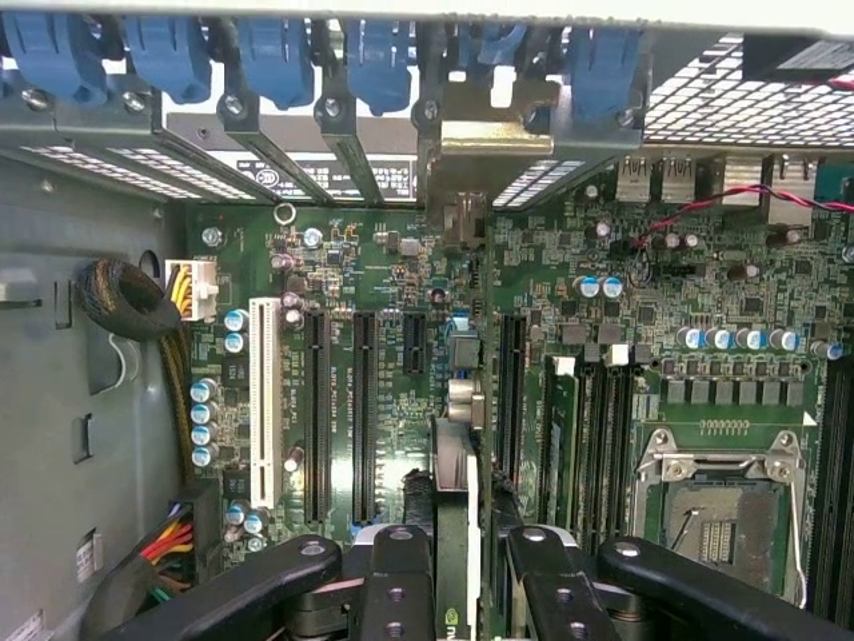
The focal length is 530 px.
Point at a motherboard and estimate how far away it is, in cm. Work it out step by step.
Position in the image: (647, 374)
Edge pixels: (193, 352), (825, 393)
Size in the image = √((825 - 193)² + (393 - 352)²) = 633 px
Real size ≈ 27.4 cm
Depth = focal length · real size / size in the image = 530 · 27.4 / 633 = 22.9 cm
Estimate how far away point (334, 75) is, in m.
0.11
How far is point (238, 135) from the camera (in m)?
0.11
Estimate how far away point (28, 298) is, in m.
0.14
